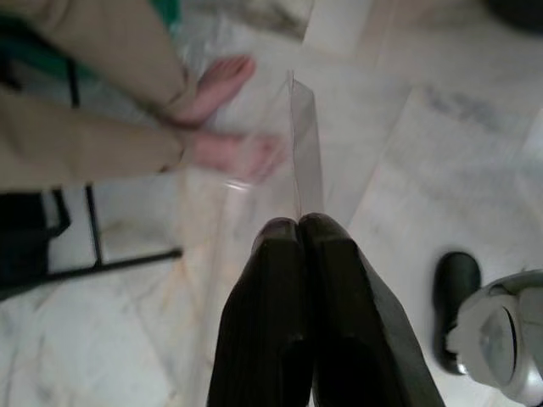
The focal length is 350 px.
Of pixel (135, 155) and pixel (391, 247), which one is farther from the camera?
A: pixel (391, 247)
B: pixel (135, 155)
A
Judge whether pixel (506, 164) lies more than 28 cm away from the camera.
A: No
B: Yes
B
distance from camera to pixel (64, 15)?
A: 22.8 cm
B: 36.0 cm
B
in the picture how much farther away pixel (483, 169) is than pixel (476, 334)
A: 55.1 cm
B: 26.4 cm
B
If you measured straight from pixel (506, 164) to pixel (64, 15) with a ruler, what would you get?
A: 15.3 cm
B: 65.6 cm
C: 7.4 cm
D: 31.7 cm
B
